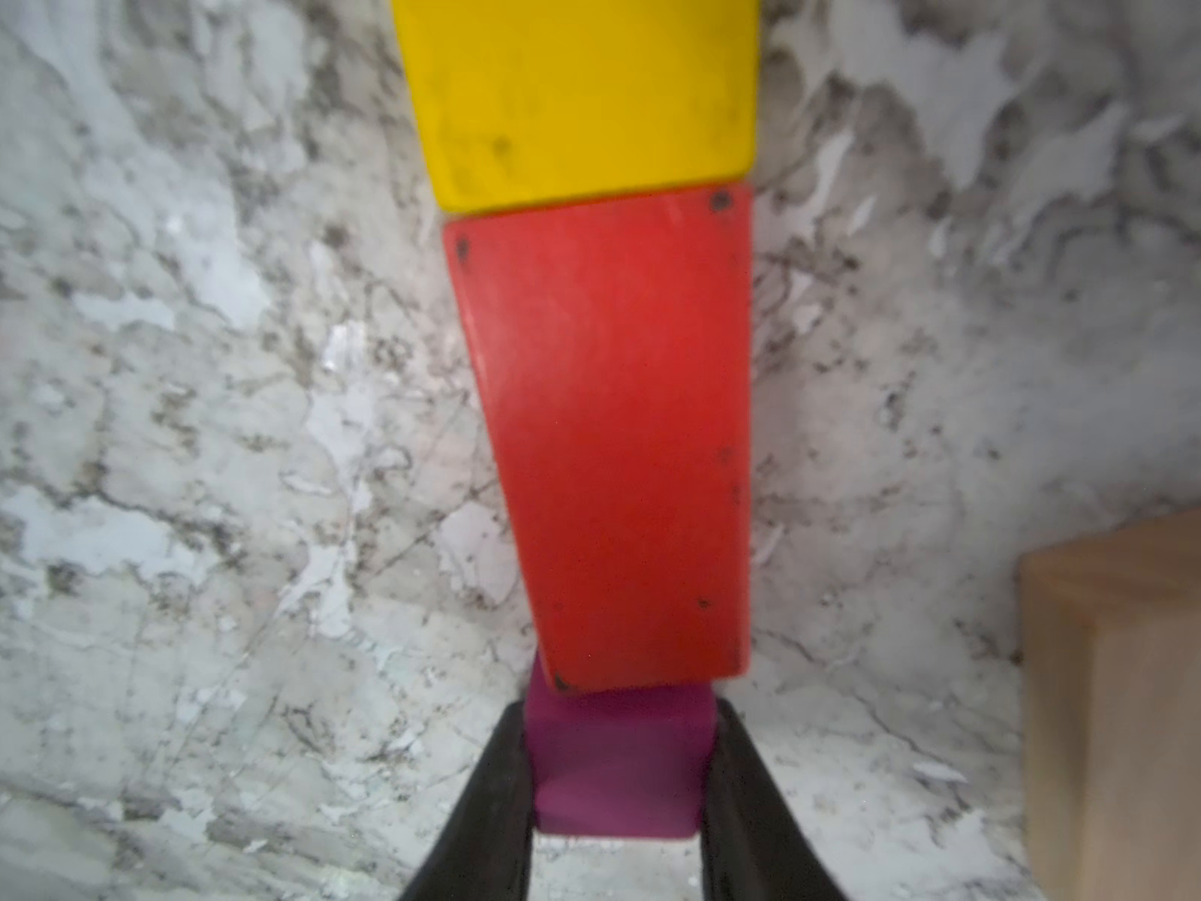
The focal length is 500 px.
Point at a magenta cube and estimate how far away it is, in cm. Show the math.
Pixel: (618, 748)
Opposite edges: (527, 745), (706, 769)
Apparent span = √((706 − 527)² + (769 − 745)²) = 181 px
True span ≈ 2.9 cm
Depth = focal length × true span / apparent span = 500 × 2.9 / 181 = 8.0 cm
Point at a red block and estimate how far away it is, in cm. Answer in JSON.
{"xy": [654, 577], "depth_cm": 6.4}
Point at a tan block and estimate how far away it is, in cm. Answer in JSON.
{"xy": [1169, 611], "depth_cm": 6.7}
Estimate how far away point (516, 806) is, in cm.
7.4
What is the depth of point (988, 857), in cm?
11.7
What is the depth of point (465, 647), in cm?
9.1
